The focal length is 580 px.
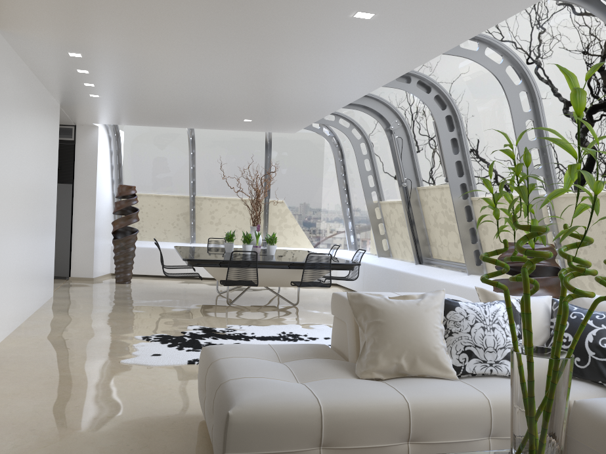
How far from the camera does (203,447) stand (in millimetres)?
3363

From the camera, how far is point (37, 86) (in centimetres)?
710

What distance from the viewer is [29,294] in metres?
7.09

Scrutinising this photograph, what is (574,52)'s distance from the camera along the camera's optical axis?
5.24 metres

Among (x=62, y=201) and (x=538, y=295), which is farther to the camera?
(x=62, y=201)

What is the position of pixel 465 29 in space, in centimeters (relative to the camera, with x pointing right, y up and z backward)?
(128, 155, -458)

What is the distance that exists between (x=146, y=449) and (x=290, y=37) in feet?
11.3

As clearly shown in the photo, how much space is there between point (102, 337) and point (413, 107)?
16.9ft

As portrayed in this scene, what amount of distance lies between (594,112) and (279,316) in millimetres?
4605

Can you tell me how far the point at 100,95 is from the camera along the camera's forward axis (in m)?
7.94

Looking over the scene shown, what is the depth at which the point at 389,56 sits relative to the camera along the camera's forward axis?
5419 mm

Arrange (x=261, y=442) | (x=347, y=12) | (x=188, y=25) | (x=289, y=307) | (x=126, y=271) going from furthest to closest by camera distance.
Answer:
1. (x=126, y=271)
2. (x=289, y=307)
3. (x=188, y=25)
4. (x=347, y=12)
5. (x=261, y=442)

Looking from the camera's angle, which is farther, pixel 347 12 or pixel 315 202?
pixel 315 202

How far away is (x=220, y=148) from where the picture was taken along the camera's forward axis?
39.1 feet

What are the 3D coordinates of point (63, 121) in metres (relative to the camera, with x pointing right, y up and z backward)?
(-4.31, 1.90, -10.52)

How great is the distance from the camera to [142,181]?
12.1m

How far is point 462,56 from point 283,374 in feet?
12.8

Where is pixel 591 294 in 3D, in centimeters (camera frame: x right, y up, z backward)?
(90, -21, -182)

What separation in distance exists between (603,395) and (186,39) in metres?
4.26

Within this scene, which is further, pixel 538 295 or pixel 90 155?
pixel 90 155

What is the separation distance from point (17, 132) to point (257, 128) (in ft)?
15.4

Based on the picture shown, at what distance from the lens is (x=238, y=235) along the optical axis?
1239 cm

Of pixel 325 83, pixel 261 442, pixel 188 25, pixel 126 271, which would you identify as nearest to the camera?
pixel 261 442
